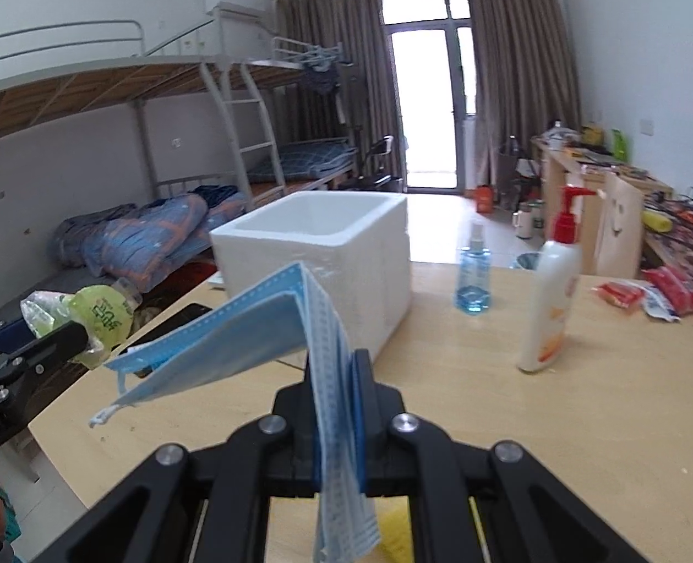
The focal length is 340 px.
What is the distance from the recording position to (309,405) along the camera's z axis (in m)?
0.09

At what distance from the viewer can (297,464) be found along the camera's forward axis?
0.07 meters

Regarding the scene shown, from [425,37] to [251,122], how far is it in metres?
2.17

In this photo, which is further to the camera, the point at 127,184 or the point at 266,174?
the point at 266,174

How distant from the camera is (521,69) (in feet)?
8.29

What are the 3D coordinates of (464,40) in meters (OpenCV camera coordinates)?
(1.285, -2.558, 2.770)

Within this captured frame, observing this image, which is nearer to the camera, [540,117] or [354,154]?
[540,117]

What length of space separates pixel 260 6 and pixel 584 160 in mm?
3694

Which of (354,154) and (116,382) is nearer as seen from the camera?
(116,382)

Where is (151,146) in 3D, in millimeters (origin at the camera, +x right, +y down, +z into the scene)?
(-1574, -1084, 2245)

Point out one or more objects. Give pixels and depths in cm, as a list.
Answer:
- white pump bottle (551, 304): 27.8 cm
- pack (100, 312): 15.4 cm
- folded blue face mask (249, 343): 11.1 cm
- small blue spray bottle (474, 277): 41.5 cm

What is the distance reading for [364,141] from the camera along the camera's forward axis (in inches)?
140.19

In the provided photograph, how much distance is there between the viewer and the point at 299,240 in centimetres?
28.4

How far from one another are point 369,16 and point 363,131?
4.528ft

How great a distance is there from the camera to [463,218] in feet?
9.60

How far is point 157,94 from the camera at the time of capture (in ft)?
6.66

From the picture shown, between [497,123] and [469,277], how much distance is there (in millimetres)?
3233

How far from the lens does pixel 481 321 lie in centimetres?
41.7
